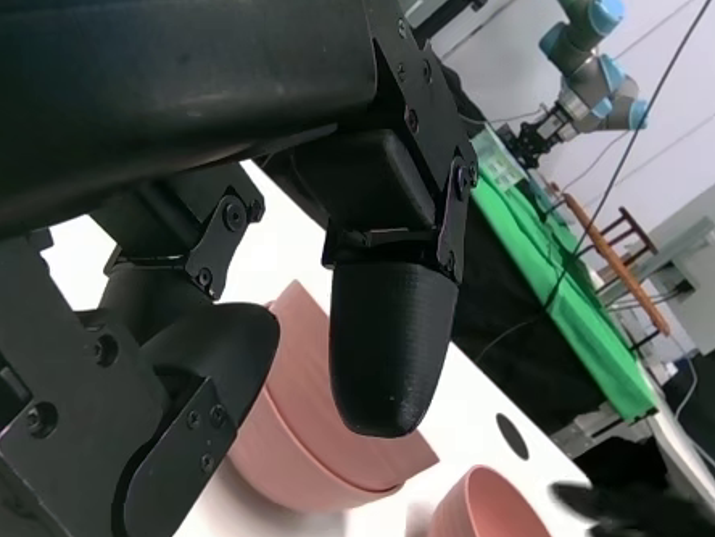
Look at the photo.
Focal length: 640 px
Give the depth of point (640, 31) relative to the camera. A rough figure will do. 209 cm
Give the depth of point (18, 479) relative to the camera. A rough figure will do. 7 cm
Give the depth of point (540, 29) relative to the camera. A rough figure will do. 204 cm
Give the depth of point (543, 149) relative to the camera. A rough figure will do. 152 cm
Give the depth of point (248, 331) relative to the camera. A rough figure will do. 12 cm
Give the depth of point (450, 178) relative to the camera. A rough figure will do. 13 cm
